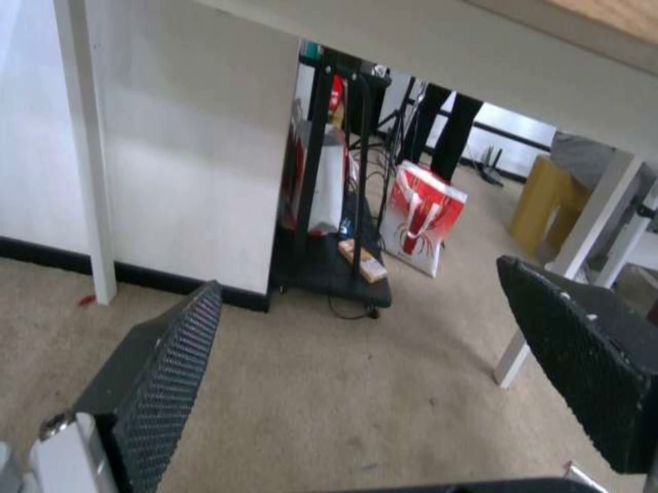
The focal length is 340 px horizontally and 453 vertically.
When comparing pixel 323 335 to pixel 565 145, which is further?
pixel 565 145

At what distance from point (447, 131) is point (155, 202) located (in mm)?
1722

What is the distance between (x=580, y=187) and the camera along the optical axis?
1.776m

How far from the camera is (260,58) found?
0.747m

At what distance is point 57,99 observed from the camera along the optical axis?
75.6cm

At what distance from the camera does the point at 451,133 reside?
2.011m

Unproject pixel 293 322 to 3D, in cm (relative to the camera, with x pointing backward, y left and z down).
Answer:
(-102.2, 11.6, 16.3)

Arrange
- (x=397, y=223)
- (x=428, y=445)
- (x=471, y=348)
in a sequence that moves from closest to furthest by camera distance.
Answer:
(x=428, y=445) → (x=471, y=348) → (x=397, y=223)

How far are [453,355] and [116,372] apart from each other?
1166 mm

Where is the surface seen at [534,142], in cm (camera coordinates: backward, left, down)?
(-274.3, -169.2, -68.7)

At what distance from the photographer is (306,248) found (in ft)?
3.880

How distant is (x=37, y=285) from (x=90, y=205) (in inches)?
11.41

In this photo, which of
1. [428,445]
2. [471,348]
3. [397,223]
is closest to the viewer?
[428,445]

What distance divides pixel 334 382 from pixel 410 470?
0.246m

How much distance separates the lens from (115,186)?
0.843 meters

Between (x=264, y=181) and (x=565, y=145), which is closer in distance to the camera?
(x=264, y=181)

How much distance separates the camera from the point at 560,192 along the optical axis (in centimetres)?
181.3

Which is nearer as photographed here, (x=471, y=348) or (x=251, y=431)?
(x=251, y=431)

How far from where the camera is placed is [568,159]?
1758 millimetres

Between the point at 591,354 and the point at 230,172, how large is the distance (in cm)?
84.9

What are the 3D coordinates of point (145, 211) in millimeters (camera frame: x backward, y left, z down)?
(-874, 492, -81)

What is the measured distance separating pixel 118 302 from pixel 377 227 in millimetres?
1002

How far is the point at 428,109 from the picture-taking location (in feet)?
6.683
